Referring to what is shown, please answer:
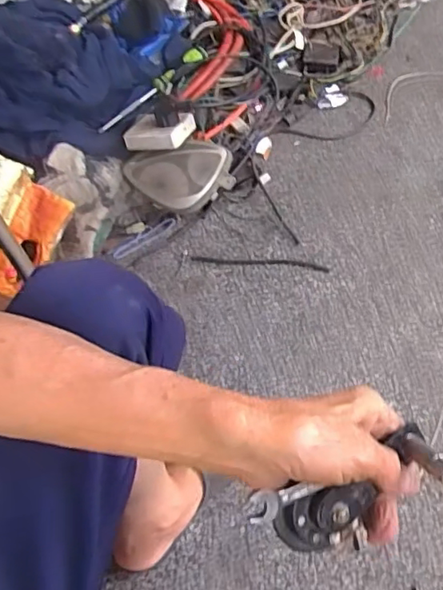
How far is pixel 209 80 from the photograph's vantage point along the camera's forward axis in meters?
0.966

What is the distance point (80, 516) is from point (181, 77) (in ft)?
2.491

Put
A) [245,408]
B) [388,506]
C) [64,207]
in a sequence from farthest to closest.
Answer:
[64,207], [388,506], [245,408]

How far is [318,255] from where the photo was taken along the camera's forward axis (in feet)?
2.833

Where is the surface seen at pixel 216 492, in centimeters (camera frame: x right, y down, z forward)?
(0.0, 25.5, 75.1)

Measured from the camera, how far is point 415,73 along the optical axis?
98.1cm

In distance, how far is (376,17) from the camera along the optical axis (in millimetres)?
1033

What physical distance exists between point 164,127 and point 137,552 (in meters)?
0.609

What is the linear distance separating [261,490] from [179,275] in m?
0.609

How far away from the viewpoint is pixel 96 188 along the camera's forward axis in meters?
0.953

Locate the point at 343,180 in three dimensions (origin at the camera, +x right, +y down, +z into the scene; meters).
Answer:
(0.211, -0.199, 0.917)

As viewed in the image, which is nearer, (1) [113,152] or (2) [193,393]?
(2) [193,393]

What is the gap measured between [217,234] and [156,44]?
356 mm

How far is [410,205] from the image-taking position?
0.859 m

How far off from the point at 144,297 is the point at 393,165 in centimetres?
64.2

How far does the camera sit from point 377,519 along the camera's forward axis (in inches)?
13.79

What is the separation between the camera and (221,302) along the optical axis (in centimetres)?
87.0

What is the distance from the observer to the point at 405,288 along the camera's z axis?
0.800m

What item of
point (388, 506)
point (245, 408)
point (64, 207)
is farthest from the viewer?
point (64, 207)

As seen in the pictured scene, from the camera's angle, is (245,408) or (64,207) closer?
(245,408)

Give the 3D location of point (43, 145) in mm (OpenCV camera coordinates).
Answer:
(-271, -241, 937)

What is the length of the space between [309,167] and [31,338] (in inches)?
27.76

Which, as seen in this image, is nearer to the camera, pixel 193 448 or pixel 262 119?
pixel 193 448
